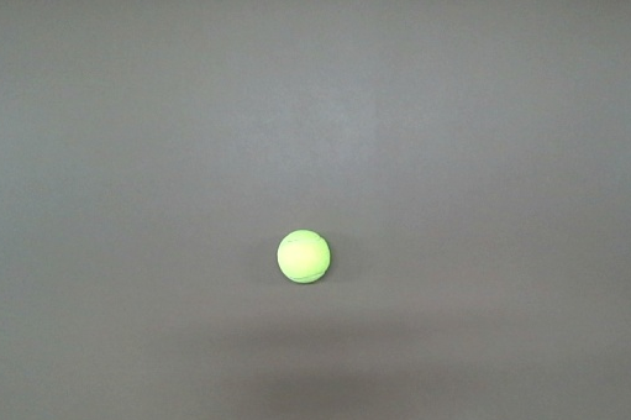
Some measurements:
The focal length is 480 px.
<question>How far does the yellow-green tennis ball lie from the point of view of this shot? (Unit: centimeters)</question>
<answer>59.1 centimetres</answer>
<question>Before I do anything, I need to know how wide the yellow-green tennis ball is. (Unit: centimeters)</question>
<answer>6.6 centimetres</answer>
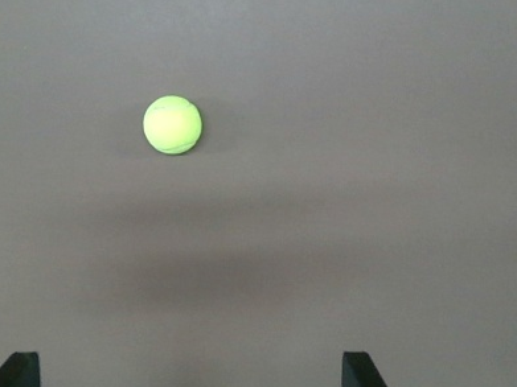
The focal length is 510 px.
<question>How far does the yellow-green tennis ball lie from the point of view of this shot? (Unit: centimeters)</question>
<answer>57.2 centimetres</answer>
